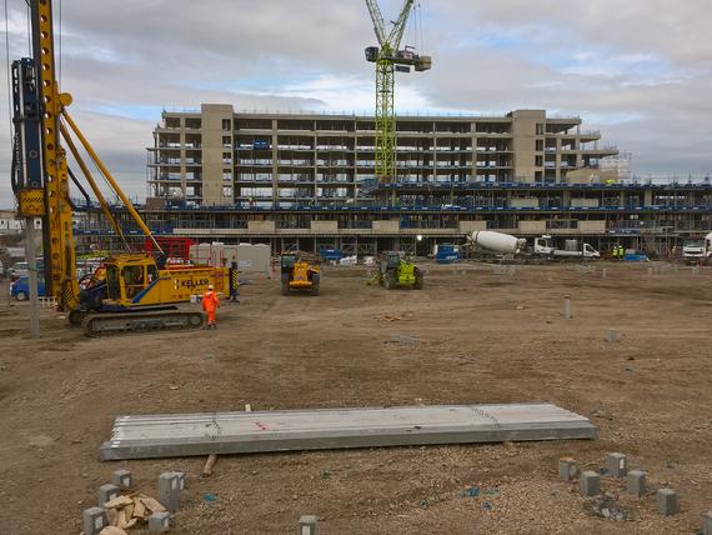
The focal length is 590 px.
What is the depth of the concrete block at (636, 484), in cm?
638.3
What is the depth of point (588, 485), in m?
6.39
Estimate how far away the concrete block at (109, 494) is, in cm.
604.3
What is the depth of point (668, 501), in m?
5.96
